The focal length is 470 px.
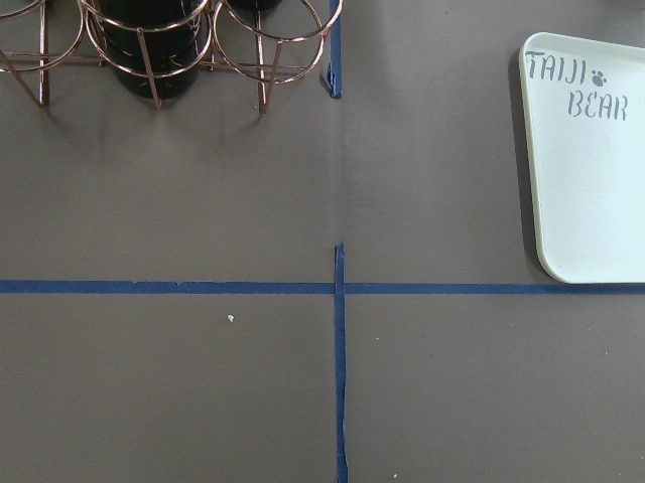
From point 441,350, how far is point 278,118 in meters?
0.26

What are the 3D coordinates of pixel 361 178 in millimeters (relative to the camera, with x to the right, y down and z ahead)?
(35, -60, 429)

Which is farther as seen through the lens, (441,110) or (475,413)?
(441,110)

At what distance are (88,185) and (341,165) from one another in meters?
0.21

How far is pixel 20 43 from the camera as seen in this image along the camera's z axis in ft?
1.21

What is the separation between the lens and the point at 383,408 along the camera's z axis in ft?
1.32

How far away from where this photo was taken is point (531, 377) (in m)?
0.44

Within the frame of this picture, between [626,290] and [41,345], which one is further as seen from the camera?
[626,290]

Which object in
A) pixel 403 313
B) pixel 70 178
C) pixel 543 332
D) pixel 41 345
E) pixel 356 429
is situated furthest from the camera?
pixel 543 332

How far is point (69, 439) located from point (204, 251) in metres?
0.17

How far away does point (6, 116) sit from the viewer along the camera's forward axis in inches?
14.15

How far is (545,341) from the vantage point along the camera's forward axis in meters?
0.45

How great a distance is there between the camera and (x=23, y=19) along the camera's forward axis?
37.4cm

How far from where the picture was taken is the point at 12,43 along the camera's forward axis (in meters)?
0.37

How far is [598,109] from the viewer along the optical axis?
51.4 cm

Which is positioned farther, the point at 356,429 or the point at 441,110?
the point at 441,110

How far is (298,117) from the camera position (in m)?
0.42

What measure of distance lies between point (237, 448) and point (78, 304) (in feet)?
0.54

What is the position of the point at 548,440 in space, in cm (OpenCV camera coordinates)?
(21.2, 18.4, 43.8)

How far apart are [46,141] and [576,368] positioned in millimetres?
515

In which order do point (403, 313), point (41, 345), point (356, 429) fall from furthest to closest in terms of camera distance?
point (403, 313) > point (356, 429) > point (41, 345)

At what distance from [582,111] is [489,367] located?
298 millimetres

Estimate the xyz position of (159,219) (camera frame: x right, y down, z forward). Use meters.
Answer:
(-0.131, -0.020, 0.378)
